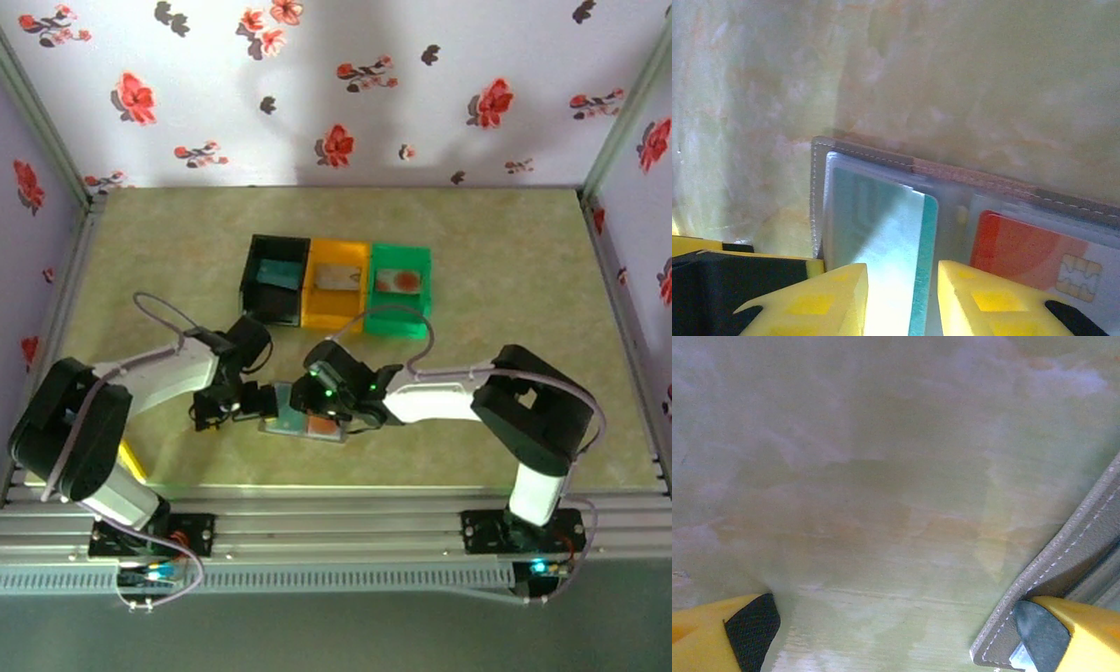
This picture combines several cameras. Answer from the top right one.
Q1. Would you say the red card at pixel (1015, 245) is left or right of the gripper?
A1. right

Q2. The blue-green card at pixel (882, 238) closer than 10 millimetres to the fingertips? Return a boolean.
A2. false

